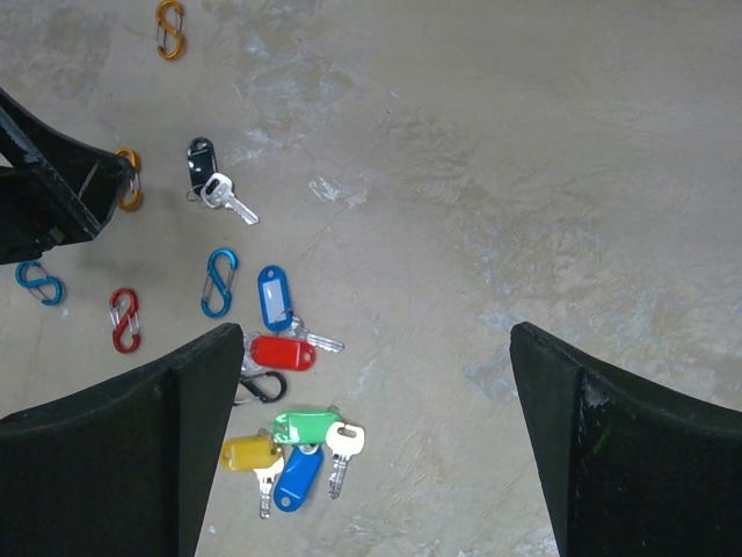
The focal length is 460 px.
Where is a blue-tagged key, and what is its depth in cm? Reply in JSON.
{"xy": [292, 490], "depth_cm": 30.8}
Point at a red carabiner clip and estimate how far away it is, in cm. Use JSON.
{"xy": [124, 322], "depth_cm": 35.5}
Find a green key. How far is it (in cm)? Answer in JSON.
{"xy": [295, 428], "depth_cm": 31.2}
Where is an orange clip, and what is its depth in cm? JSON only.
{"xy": [164, 23], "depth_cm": 37.1}
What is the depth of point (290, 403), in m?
0.323
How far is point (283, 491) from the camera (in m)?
0.309
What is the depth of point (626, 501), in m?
0.080
